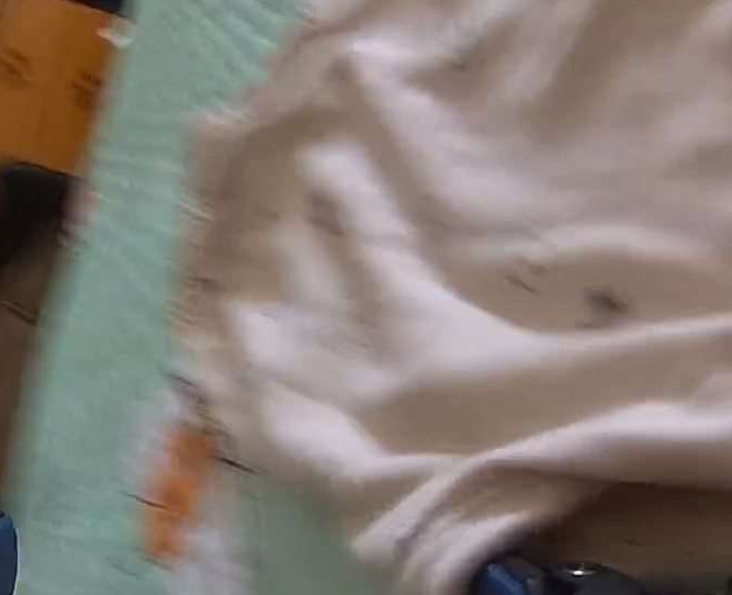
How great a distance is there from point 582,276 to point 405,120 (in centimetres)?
9.8

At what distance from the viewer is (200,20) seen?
24.71 inches

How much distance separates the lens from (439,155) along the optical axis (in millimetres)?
238

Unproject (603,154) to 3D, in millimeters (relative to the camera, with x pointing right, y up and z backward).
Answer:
(56, 33, -186)

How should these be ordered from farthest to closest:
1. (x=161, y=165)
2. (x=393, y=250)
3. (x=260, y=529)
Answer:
(x=161, y=165) > (x=260, y=529) > (x=393, y=250)

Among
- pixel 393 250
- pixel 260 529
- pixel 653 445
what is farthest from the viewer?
pixel 260 529

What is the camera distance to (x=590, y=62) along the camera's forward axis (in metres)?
0.19

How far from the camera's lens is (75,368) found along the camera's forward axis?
0.64 meters

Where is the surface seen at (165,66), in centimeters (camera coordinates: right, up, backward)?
(-17.0, 20.3, -68.3)

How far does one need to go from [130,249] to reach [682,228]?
1.625 feet

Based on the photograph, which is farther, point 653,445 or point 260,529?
point 260,529

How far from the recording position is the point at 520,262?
0.20 metres

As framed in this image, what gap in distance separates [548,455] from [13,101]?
61.15 inches

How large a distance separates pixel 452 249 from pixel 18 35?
1564mm

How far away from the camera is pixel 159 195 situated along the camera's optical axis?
22.56 inches

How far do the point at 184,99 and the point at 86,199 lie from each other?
0.864ft

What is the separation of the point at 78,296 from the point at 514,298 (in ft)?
1.94

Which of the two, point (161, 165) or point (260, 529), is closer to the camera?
point (260, 529)

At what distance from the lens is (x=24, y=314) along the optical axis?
1.30m

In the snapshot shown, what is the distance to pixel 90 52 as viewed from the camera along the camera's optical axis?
1.58 meters

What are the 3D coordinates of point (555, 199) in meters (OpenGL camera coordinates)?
(0.047, 0.024, -0.196)

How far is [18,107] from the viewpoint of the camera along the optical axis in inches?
57.57
